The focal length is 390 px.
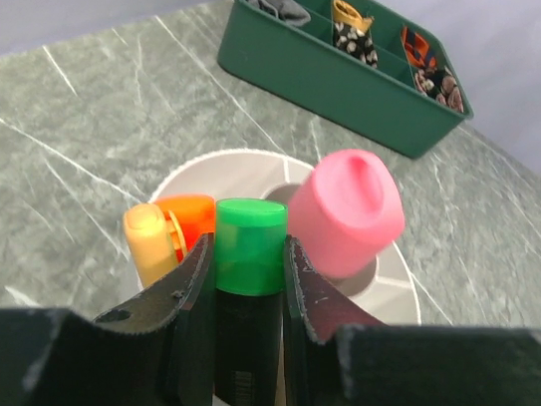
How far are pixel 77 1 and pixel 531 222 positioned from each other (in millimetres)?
609

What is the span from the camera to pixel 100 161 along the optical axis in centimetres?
29.5

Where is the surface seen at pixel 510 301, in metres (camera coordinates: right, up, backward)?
(0.252, -0.103, -0.406)

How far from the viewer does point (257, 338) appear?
13.1cm

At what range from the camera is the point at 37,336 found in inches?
1.40

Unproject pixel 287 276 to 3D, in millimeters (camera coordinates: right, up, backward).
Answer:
(4, -20, -104)

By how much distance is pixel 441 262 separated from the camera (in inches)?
15.61

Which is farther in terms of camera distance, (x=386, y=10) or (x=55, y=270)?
(x=386, y=10)

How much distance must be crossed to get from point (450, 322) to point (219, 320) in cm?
29.2

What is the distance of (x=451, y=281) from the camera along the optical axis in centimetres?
38.6

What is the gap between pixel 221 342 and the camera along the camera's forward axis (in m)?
0.13

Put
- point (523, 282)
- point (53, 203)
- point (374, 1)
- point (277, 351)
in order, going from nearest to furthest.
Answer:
1. point (277, 351)
2. point (53, 203)
3. point (523, 282)
4. point (374, 1)

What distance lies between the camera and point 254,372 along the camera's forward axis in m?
0.13

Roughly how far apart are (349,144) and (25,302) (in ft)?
1.17

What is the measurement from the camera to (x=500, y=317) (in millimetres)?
383

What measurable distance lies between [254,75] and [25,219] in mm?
282

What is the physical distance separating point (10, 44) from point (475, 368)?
398 mm

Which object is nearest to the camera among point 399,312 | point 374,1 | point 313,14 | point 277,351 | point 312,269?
point 312,269

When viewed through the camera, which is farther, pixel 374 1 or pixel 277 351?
pixel 374 1

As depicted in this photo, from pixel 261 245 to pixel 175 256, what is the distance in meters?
0.04

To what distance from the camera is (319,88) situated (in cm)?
43.7

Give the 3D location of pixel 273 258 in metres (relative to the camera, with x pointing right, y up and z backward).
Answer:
(0.001, -0.019, -0.131)

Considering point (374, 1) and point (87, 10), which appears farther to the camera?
point (374, 1)
